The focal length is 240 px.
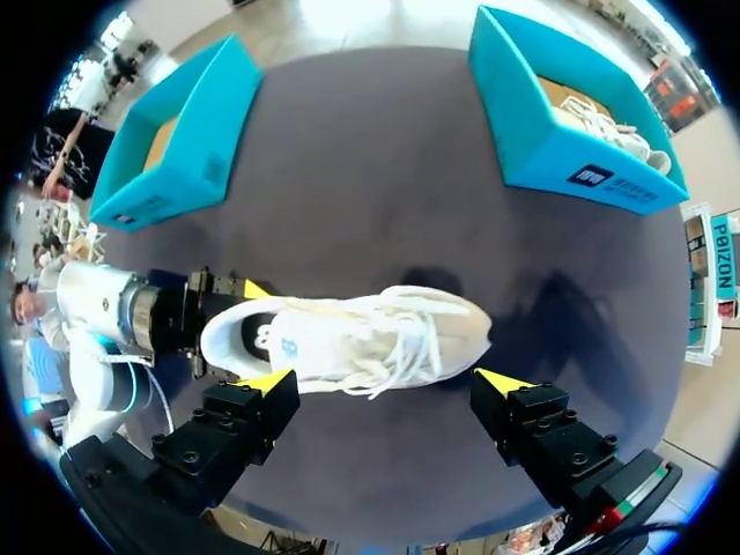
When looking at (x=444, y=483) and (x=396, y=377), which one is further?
(x=444, y=483)

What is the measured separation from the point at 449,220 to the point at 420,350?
169mm

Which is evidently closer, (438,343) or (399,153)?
(438,343)

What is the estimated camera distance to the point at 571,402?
258 mm

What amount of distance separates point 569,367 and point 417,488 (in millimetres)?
285

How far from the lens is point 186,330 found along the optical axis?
0.205 meters

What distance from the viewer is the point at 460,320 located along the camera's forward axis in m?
0.215

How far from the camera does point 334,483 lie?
0.896 feet

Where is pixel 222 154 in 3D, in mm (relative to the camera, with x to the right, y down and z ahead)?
(-251, -199, 271)

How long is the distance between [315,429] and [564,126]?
17.56 inches

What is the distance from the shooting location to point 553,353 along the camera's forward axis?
266 millimetres

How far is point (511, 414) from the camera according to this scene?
0.069 m

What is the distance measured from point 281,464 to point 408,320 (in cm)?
32.6

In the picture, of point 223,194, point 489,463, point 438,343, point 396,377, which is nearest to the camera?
point 396,377

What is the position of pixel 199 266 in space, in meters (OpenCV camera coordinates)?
(-0.292, -0.027, 0.298)

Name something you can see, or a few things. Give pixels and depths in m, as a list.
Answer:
- sneaker [348, 340]: 0.194 m

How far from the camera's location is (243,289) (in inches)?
9.46

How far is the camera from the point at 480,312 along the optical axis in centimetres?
22.2
